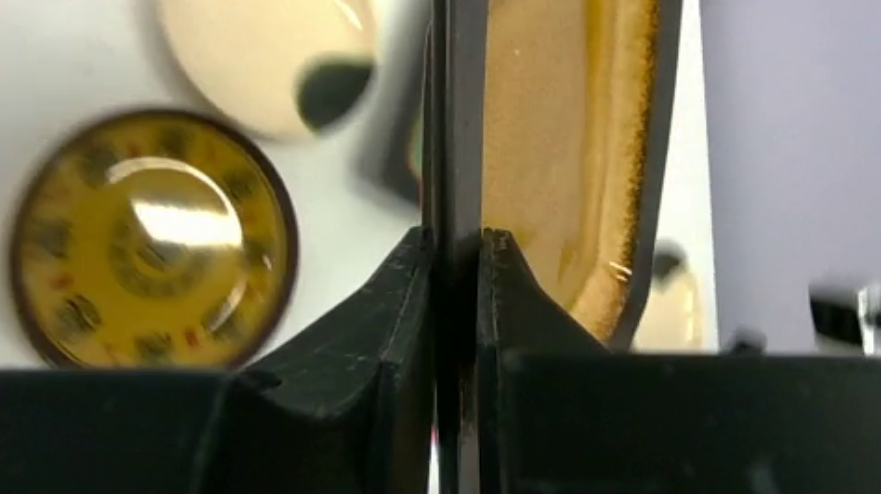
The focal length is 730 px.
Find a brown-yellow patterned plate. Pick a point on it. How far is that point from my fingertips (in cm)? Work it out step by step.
Where the fingertips would meet: at (459, 244), depth: about 14.9 cm
Brown-yellow patterned plate: at (155, 242), depth: about 37.4 cm
Forward = object depth - fingertip depth = 37.4 - 14.9 = 22.5 cm
Right of the fingertips: about -16.6 cm
Down from the fingertips: about 2.4 cm
Total distance = sqrt(forward^2 + right^2 + down^2) = sqrt(22.5^2 + (-16.6)^2 + 2.4^2) = 28.1 cm
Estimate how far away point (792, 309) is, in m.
0.83
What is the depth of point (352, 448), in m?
0.05
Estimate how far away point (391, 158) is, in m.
0.50
